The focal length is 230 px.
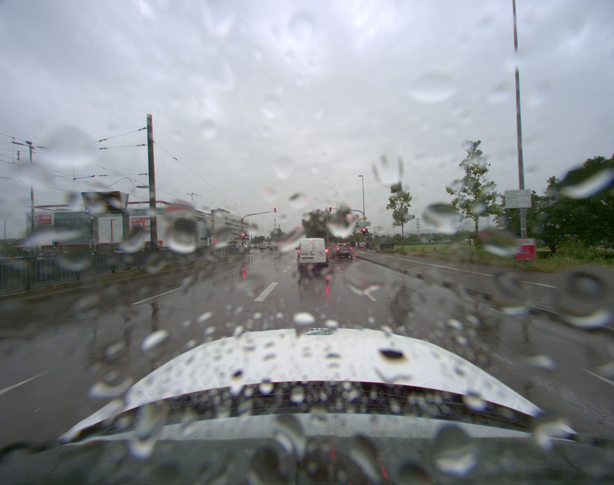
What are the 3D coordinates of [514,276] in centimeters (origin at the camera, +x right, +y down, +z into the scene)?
(701, 120, 794)

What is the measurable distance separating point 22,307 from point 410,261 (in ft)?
54.9

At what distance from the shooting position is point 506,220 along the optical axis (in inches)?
1540

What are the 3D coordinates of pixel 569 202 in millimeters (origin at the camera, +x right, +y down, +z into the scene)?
(33264, -4939, 29652)

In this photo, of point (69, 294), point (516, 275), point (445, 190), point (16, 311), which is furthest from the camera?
point (445, 190)

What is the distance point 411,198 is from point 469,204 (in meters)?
10.0

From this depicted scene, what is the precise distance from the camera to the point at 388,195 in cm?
3072

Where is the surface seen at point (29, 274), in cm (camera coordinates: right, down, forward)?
(-835, 97, 682)

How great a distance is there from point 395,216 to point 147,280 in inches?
917

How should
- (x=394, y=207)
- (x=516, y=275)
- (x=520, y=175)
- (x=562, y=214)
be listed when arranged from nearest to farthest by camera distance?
(x=516, y=275) < (x=520, y=175) < (x=394, y=207) < (x=562, y=214)

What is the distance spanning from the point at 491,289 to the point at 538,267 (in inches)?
173

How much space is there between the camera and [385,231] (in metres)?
31.3

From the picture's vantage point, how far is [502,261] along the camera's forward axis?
11.0 metres

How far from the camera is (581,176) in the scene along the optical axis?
29208mm

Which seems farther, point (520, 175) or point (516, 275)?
point (520, 175)

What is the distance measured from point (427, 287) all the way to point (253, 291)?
5.60 metres

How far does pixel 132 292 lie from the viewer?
10629 mm

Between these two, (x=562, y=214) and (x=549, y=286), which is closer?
(x=549, y=286)

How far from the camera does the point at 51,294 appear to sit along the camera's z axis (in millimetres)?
6853

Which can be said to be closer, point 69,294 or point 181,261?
point 69,294

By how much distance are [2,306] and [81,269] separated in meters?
2.77

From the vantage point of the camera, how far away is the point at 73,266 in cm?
807

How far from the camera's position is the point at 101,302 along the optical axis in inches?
354
